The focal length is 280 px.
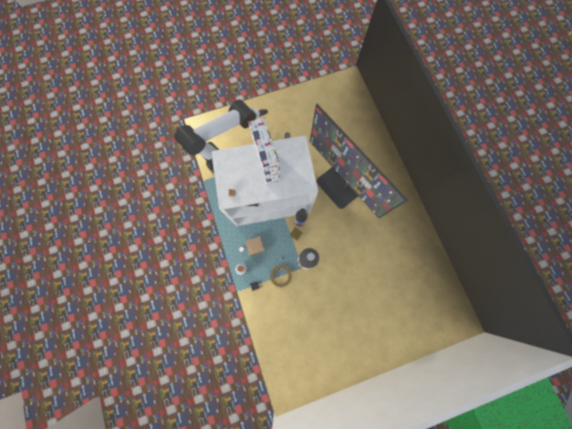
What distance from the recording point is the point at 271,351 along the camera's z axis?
4.465ft

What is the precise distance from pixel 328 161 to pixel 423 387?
105.0 centimetres

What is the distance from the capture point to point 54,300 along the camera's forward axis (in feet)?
6.824

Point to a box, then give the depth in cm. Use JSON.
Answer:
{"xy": [265, 151], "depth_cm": 93.8}

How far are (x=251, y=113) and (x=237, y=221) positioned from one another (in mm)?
544

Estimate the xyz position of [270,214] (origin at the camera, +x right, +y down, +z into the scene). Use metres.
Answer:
(-0.084, 0.002, 1.492)

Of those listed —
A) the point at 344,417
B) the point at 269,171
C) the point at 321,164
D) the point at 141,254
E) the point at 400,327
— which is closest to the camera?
the point at 269,171

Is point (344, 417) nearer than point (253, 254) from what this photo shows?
Yes

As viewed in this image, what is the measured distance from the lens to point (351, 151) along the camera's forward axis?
1152mm

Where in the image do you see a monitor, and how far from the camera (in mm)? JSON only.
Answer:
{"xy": [350, 170], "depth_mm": 1277}

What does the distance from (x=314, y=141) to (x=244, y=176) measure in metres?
0.458

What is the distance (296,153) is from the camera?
116.7cm

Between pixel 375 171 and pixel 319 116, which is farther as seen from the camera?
pixel 319 116

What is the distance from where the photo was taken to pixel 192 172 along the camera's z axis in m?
2.299

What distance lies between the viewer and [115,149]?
234.3cm

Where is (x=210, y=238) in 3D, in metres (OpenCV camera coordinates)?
(-0.591, 0.187, 2.180)

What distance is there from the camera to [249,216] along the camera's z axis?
149.0 centimetres

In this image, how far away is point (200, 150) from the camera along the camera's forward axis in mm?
1250

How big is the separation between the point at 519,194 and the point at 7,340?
4037 mm
